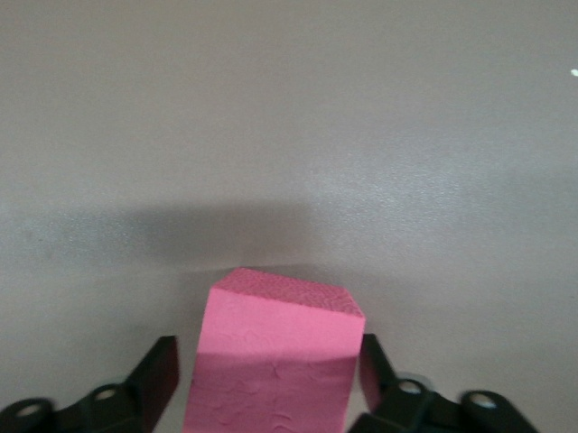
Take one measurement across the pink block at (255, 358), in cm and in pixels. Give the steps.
Real size ≈ 5.8 cm
Edge pixels: (199, 347), (352, 377)
Size in the image = sqrt((352 - 199)^2 + (377 - 347)^2) = 156 px
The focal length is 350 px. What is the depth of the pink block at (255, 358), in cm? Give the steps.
Distance = focal length * real size / size in the image = 350 * 5.8 / 156 = 13.0 cm
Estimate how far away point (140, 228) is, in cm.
18.8
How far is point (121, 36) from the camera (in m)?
0.19
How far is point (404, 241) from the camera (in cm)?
18.6
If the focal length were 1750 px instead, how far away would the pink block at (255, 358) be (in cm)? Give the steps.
Distance = focal length * real size / size in the image = 1750 * 5.8 / 156 = 65.1 cm
